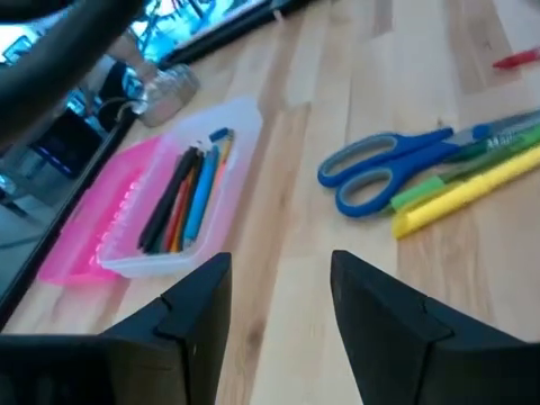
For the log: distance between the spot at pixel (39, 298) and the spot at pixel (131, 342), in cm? 49.9 cm
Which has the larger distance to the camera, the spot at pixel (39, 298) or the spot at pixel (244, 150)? The spot at pixel (39, 298)
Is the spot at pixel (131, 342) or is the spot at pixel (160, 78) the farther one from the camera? The spot at pixel (160, 78)
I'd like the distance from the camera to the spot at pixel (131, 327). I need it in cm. 6.1 cm
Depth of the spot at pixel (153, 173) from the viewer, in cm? 41.7 cm
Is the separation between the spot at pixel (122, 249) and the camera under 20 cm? No
